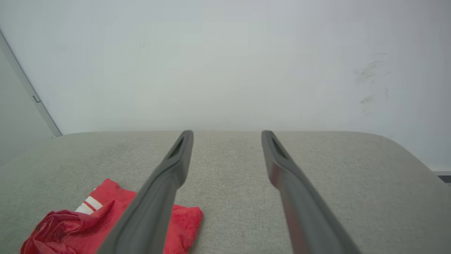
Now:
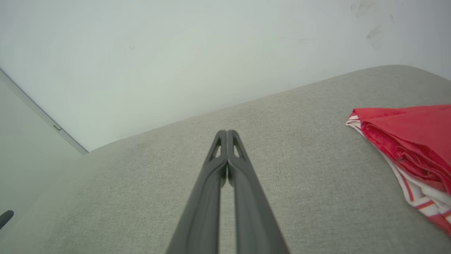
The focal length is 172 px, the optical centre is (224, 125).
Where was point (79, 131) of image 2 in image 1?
[58, 109]
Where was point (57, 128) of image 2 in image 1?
[35, 99]
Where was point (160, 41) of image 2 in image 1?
[172, 49]
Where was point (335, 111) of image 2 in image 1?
[321, 169]
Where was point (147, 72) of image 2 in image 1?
[149, 73]
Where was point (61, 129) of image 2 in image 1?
[40, 101]
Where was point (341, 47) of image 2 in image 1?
[336, 104]
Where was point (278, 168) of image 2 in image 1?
[256, 214]
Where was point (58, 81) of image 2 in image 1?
[54, 54]
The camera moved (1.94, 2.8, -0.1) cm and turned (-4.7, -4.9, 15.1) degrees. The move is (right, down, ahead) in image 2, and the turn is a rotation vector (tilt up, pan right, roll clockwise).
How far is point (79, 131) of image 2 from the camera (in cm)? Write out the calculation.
Same point in image 1: (58, 109)
Lens distortion: too large to triangulate
Depth ~ 90.2 cm
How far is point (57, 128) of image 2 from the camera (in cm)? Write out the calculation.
Same point in image 1: (35, 99)
Lens distortion: too large to triangulate
Depth ~ 88.3 cm
